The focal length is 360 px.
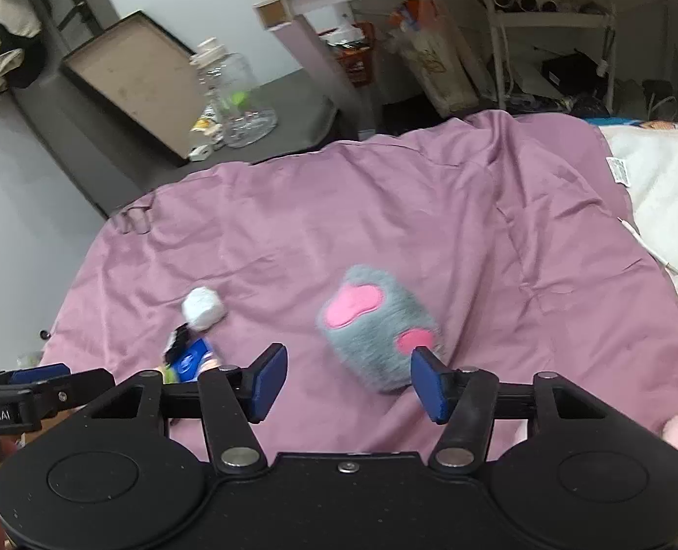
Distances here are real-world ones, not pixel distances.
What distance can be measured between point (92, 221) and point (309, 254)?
1.61 m

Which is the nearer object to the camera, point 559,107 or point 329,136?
point 329,136

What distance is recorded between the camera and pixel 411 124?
0.81m

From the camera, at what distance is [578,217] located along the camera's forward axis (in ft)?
0.96

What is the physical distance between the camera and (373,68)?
637 millimetres

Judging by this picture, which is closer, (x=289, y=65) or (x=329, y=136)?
(x=329, y=136)

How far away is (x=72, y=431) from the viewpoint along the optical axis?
2.11 inches

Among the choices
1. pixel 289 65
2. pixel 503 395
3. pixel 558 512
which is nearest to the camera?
pixel 558 512

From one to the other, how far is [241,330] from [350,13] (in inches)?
29.83

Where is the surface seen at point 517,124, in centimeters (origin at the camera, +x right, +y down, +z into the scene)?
(20.4, -17.2, 35.8)

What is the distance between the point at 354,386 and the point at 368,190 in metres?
0.21

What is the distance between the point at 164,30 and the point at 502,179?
1008 mm

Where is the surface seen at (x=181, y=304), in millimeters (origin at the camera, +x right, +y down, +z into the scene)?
(-193, 37, 416)

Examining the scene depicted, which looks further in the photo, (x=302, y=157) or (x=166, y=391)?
(x=302, y=157)

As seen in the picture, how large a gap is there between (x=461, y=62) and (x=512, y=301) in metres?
0.59

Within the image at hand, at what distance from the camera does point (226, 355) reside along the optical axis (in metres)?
0.35

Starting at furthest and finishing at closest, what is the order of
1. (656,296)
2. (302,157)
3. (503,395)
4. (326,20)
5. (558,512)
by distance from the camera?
(326,20), (302,157), (656,296), (503,395), (558,512)

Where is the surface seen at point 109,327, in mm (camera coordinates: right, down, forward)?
(-336, 79, 456)

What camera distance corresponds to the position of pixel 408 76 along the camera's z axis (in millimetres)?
840

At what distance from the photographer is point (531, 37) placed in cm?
69.1

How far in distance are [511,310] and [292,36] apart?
0.44 m

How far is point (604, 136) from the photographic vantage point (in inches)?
12.96

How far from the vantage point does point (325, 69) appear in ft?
1.71
